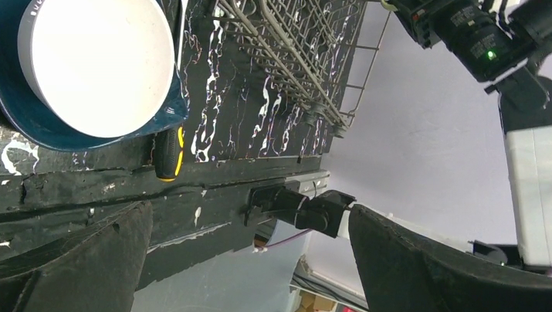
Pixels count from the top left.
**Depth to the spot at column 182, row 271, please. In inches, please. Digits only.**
18.2

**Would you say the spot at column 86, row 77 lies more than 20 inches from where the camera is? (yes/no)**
No.

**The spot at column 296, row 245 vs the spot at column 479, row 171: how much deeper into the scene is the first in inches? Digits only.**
4.6

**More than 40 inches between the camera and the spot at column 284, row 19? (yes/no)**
No.

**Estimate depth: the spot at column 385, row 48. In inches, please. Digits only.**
32.5

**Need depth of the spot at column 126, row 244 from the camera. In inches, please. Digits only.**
4.6

